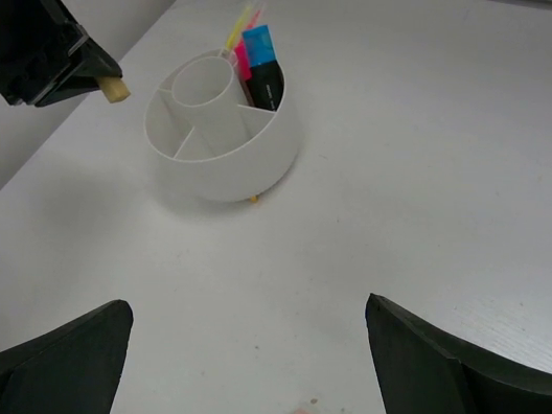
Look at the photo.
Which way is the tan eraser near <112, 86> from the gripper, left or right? For the tan eraser near <112, 86>, it's left.
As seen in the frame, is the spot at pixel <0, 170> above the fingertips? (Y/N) Y.
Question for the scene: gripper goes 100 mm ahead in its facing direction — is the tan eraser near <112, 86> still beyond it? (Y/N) Y
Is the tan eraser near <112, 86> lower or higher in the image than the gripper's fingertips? In the image, the tan eraser near <112, 86> appears higher than the gripper's fingertips.
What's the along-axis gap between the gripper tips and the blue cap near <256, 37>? I'd say 32.1 cm.
